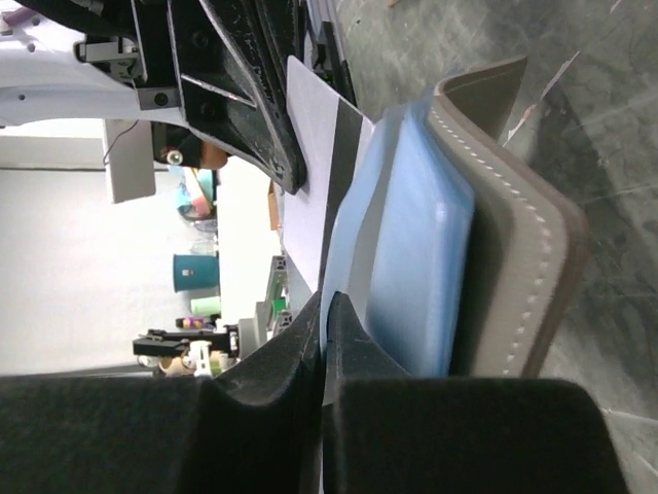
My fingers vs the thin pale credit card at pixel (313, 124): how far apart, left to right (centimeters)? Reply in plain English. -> The sideways correction needed to align the end effector with the thin pale credit card at pixel (313, 124) is 0.5cm to the left.
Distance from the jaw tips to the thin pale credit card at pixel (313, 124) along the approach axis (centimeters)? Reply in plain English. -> Along the tool axis, the thin pale credit card at pixel (313, 124) sits beyond the tool tip by 4.0cm.
